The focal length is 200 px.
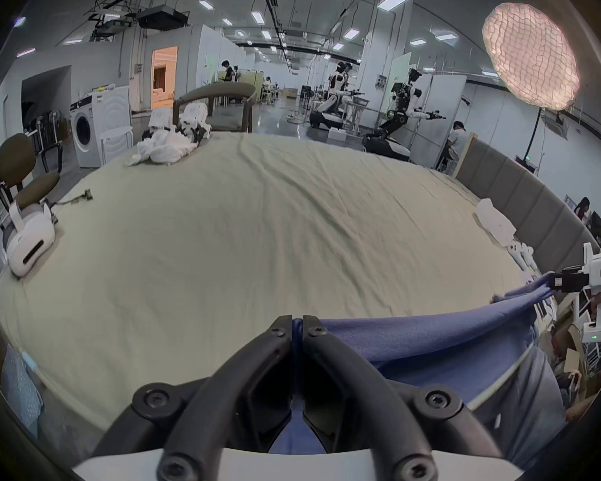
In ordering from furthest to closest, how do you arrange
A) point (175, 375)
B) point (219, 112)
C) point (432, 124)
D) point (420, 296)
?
point (219, 112) → point (432, 124) → point (420, 296) → point (175, 375)

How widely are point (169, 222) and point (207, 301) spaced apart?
20.5cm

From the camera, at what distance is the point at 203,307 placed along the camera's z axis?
23.6 centimetres

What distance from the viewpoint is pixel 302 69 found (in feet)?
17.701

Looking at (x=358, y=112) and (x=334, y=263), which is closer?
(x=334, y=263)

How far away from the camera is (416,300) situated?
306 mm

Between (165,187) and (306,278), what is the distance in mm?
434

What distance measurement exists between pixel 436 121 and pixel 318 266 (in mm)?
3452

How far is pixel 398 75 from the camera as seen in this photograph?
2.752 metres

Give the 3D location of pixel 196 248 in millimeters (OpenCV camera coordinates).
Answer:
(-177, 16, 308)

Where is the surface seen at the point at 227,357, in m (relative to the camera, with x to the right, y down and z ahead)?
(-0.084, 0.138, 0.197)

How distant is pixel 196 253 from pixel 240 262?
7.8cm

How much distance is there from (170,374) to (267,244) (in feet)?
0.831

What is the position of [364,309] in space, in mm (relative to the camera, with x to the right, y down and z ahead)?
(96, 104, 280)

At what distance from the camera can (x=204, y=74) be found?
14.631 feet

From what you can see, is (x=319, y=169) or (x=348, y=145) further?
(x=348, y=145)

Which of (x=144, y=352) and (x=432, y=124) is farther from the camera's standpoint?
(x=432, y=124)

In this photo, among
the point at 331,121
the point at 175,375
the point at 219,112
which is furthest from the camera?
the point at 219,112

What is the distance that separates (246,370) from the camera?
0.063 m

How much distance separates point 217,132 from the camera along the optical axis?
898 millimetres

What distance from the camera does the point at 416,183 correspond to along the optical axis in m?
0.789

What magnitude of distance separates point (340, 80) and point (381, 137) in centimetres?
182.1

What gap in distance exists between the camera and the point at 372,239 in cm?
41.3
